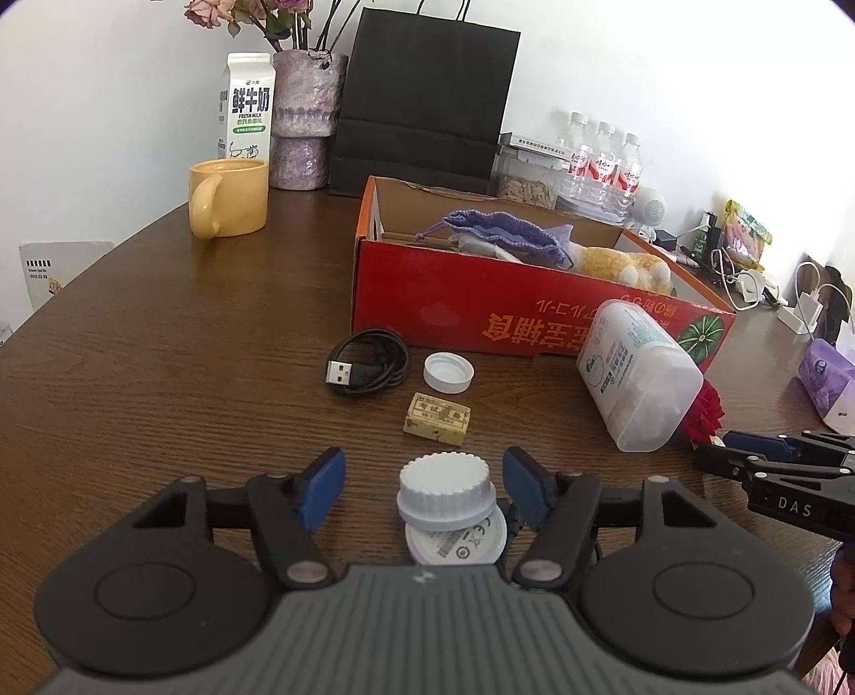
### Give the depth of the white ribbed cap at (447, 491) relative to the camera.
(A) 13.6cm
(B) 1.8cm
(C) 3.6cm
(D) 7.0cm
A

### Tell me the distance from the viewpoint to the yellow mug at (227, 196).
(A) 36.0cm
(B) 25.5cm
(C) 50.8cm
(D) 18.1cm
A

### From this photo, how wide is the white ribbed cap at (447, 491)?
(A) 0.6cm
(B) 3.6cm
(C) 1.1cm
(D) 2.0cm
B

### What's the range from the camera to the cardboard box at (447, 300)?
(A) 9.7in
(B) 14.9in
A

